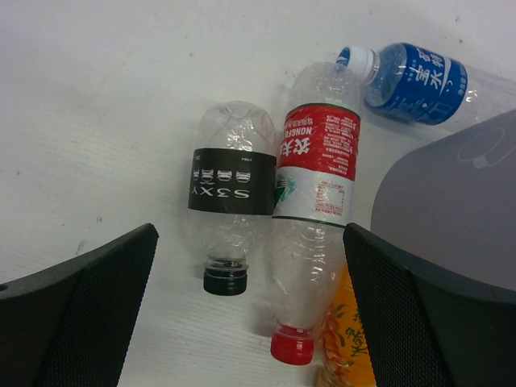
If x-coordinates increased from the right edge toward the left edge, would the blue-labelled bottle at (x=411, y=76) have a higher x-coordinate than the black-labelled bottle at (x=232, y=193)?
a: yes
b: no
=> b
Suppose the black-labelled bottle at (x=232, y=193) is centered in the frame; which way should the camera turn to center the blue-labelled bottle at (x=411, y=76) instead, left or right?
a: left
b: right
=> b
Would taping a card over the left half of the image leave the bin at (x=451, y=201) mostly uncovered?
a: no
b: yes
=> b
